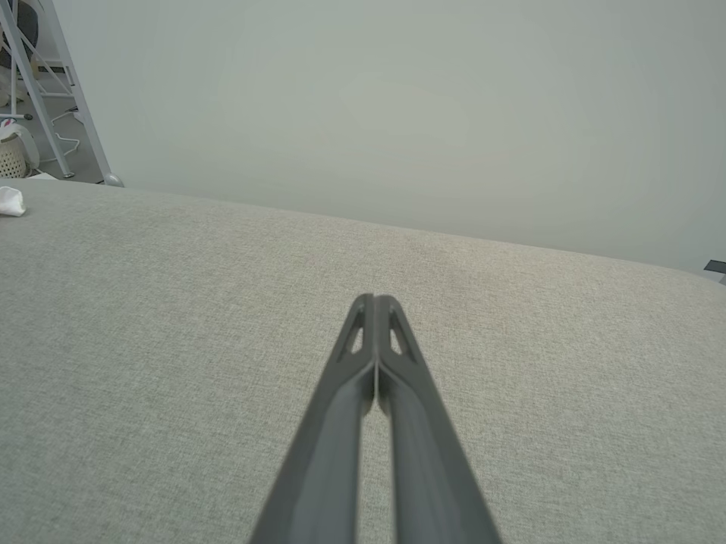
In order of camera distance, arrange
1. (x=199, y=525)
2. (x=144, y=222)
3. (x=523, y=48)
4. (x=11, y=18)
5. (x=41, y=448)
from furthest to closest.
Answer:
(x=11, y=18), (x=523, y=48), (x=144, y=222), (x=41, y=448), (x=199, y=525)

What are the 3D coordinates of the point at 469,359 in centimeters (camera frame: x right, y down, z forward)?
(7.7, 6.3, 27.0)

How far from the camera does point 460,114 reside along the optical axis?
1.681ft

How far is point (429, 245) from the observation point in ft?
1.309

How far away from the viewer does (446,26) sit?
0.455m

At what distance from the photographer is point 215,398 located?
234 mm

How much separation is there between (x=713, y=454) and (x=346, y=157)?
0.535 meters

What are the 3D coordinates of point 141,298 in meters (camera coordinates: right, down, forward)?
(-0.179, 0.021, 0.298)

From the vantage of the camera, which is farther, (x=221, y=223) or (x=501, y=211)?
(x=501, y=211)

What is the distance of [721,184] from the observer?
47.9cm

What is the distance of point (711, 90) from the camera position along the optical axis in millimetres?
423

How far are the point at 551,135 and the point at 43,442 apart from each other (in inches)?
23.47

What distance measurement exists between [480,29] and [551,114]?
14.1 cm

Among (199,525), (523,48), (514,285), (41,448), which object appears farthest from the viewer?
(523,48)

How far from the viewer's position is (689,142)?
0.461m

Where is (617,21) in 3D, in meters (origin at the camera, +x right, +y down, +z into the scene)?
(0.289, -0.285, 0.409)

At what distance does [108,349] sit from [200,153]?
500mm

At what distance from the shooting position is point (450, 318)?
30.3 centimetres

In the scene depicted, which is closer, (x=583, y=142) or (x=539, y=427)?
(x=539, y=427)

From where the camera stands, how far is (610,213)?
539 millimetres

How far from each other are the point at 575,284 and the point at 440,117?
0.297 meters

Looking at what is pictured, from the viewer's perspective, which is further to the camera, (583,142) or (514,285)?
(583,142)

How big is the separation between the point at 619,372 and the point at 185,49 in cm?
67.8
